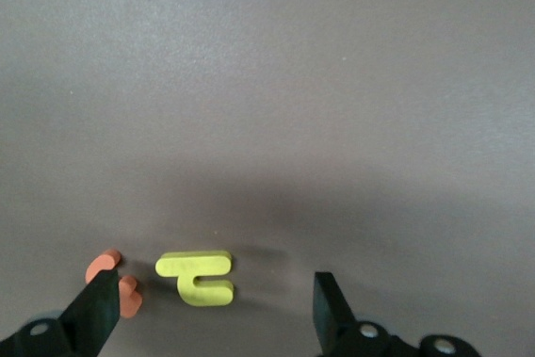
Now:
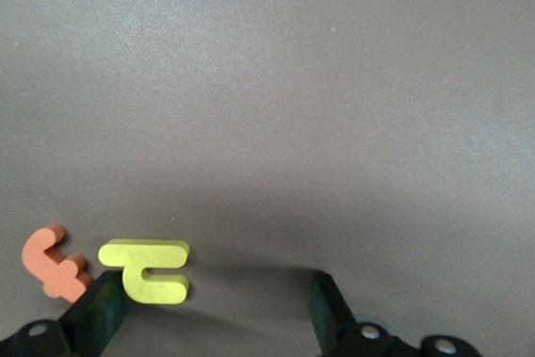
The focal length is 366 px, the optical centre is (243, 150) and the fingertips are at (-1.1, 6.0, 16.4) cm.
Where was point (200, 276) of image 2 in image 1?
[243, 280]
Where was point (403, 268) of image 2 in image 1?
[416, 260]
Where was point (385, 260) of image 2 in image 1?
[399, 253]
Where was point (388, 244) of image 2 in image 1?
[401, 238]
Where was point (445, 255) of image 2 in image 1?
[454, 246]
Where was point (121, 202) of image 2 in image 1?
[165, 217]
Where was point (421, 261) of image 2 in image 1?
[432, 252]
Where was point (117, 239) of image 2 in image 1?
[169, 253]
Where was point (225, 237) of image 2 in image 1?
[261, 244]
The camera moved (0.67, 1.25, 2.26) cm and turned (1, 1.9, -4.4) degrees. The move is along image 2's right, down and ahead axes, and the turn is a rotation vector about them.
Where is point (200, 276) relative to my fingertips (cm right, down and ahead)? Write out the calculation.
Match in image 1: (243, 280)
Lens distortion: small
Without the rotation = (243, 280) rotated by (-1, -1.9, 4.4) degrees = (221, 287)
Shift in x = 221 - 200 = 21 px
Pixels from centre = 221 - 243 = -22 px
Depth = (focal length · move right - pixels from centre · move ahead) / shift = (366 · 0.67 - (-22) · 2.26) / 21 = (245.22 - (-49.72)) / 21 = 294.94 / 21 = 14.0 cm
Right of the camera = (x - centre x) · depth / focal length = (200 - 243) · 14.0 / 366 = -1.6 cm
Down from the camera = (y - centre y) · depth / focal length = (276 - 150) · 14.0 / 366 = 4.8 cm
From the fingertips = (right, down, depth) - fingertips = (-1.6, 4.8, 14.0) - (-1.1, 6.0, 16.4) = (-0.5, -1.2, -2.4) cm
Between the fingers? maybe
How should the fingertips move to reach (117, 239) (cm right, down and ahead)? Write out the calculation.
Match in image 1: (169, 253)
Lens distortion: small
Without the rotation = (169, 253) rotated by (-1, -1.9, 4.4) degrees = (148, 254)
Shift in x = 148 - 117 = 31 px
Pixels from centre = 148 - 243 = -95 px
Depth = (focal length · move right - pixels from centre · move ahead) / shift = (366 · 0.67 - (-95) · 2.26) / 31 = (245.22 - (-214.7)) / 31 = 459.92 / 31 = 14.8 cm
Right of the camera = (x - centre x) · depth / focal length = (117 - 243) · 14.8 / 366 = -5.1 cm
Down from the camera = (y - centre y) · depth / focal length = (239 - 150) · 14.8 / 366 = 3.6 cm
From the fingertips = (right, down, depth) - fingertips = (-5.1, 3.6, 14.8) - (-1.1, 6.0, 16.4) = (-4.0, -2.4, -1.6) cm
Between the fingers? no
